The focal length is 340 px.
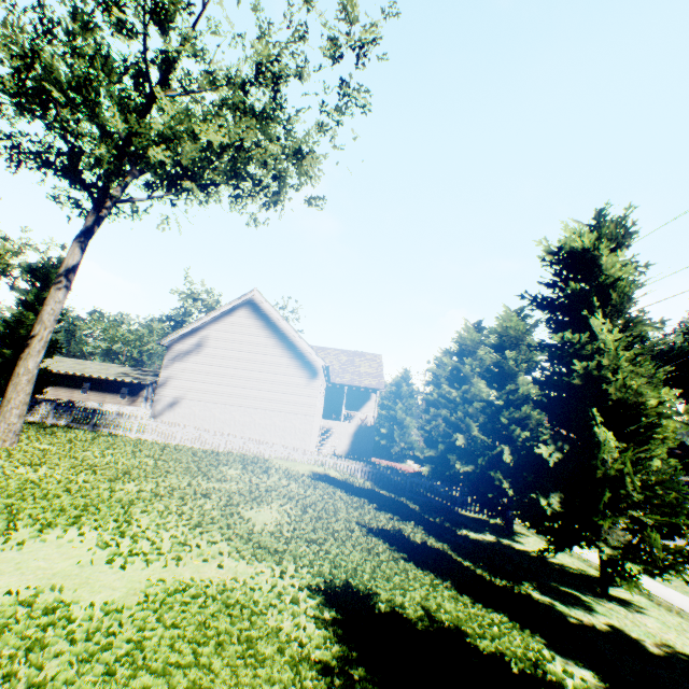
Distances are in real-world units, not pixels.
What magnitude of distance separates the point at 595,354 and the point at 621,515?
435 cm

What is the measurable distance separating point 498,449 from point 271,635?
43.5 ft

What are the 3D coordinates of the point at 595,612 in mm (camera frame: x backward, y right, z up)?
(-8617, 6288, -6692)

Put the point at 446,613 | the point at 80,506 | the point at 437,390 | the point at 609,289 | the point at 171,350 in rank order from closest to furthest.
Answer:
1. the point at 446,613
2. the point at 80,506
3. the point at 609,289
4. the point at 171,350
5. the point at 437,390

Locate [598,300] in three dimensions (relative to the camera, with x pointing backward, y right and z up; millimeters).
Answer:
(-11094, 8164, 1404)

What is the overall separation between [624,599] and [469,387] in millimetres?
13201

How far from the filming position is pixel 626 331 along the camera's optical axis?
10.9 m

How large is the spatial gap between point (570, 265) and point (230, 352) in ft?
62.1

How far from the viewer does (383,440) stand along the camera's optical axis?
142 feet

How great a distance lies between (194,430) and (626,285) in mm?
20762

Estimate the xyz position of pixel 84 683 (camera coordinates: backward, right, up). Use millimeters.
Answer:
(-3055, -2305, -3002)

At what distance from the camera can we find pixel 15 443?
39.7 ft

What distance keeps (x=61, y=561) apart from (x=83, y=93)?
45.4 feet

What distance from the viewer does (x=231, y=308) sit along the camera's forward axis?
918 inches

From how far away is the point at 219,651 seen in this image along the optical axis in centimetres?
379

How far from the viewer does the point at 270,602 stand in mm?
5078

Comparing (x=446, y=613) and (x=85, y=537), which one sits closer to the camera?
(x=85, y=537)

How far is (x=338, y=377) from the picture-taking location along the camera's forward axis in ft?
108

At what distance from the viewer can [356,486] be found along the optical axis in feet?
55.5

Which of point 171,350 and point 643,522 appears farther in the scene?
point 171,350

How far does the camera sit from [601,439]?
9.95 m

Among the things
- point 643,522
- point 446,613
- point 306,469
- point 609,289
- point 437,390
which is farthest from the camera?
point 437,390
